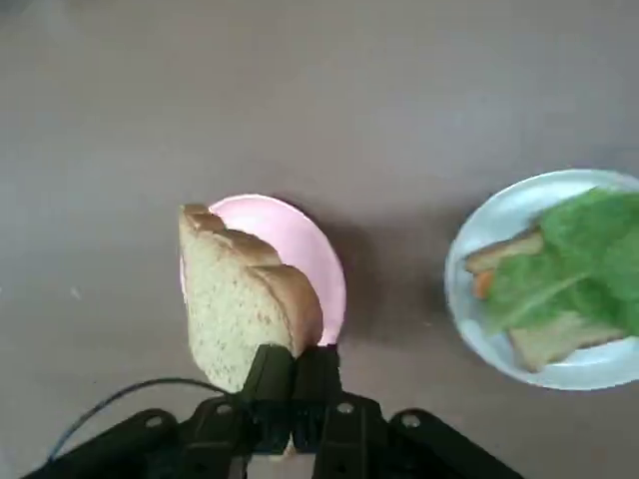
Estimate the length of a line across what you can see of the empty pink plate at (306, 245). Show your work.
Real span ≈ 16.0 cm
Opposite edges: (244, 194), (344, 317)
Span in pixels = sqrt((344 - 244)^2 + (317 - 194)^2) = 159 px
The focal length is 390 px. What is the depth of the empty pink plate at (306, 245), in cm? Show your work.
Distance from the camera = focal length * real span / span in pixels = 390 * 16.0 / 159 = 39.2 cm
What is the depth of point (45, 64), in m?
0.500
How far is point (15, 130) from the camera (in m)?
0.542
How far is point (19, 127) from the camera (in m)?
0.538
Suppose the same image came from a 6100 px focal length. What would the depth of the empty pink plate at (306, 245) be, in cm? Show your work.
Distance from the camera = focal length * real span / span in pixels = 6100 * 16.0 / 159 = 613.8 cm
